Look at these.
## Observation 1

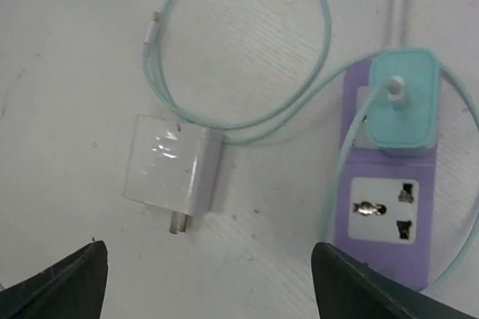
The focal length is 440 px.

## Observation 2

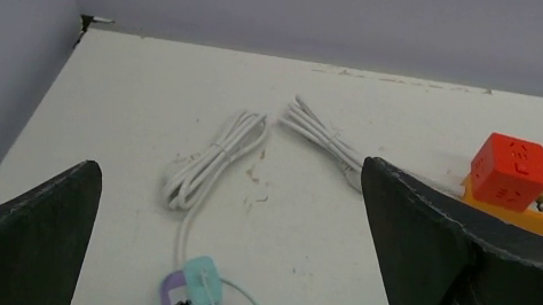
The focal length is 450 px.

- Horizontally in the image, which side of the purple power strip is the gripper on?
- Right
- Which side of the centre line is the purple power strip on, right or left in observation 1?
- Right
